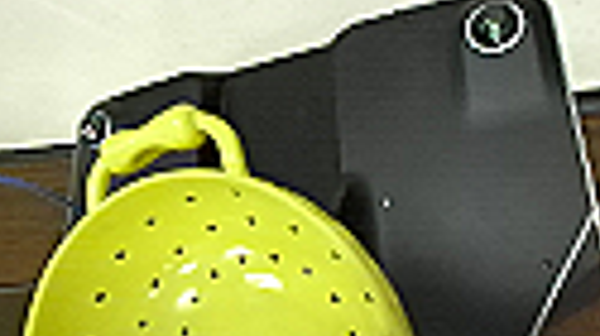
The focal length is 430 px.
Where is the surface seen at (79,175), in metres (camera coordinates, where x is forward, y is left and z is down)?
(0.652, 0.318, 0.011)

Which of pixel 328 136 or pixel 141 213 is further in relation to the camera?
pixel 328 136

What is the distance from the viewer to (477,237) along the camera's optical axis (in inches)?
15.20

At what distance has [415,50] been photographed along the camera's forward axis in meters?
0.45

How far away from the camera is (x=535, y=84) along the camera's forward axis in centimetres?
39.2

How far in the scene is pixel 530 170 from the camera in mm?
380

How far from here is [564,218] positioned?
35.6 centimetres

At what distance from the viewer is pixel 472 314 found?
367mm

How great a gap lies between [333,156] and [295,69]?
0.14 meters

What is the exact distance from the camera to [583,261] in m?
0.34

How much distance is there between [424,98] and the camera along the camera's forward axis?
439 mm

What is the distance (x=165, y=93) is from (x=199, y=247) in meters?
0.50

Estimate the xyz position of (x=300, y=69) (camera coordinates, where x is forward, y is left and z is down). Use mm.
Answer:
(564, -1, -127)

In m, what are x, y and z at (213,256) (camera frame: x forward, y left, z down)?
(0.158, 0.031, 0.032)

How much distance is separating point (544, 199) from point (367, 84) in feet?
0.69

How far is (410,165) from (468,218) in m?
0.08

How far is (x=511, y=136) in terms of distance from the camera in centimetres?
39.4

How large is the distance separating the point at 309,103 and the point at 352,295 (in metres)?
0.42

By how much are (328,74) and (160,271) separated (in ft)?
1.37

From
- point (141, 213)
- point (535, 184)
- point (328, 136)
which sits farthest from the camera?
point (328, 136)

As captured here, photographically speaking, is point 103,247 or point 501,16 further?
point 501,16

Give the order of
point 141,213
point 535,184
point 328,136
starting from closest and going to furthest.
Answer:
point 141,213 → point 535,184 → point 328,136

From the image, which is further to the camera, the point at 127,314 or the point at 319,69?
the point at 319,69
